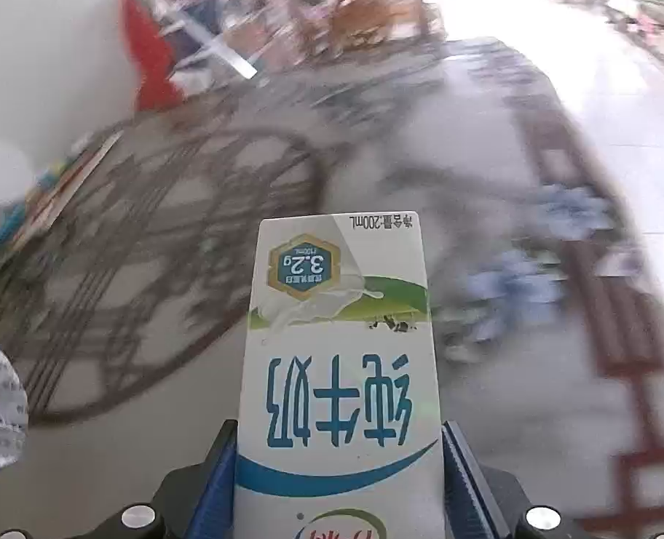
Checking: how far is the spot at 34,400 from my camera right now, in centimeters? Roughly 30.1cm
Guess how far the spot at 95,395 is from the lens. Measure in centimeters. Roughly 28.5cm
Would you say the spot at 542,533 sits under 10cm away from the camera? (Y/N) Y
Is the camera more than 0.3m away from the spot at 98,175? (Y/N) Y
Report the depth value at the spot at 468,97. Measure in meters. Roughly 0.461m
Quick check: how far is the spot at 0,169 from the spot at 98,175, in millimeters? Roughly 178mm
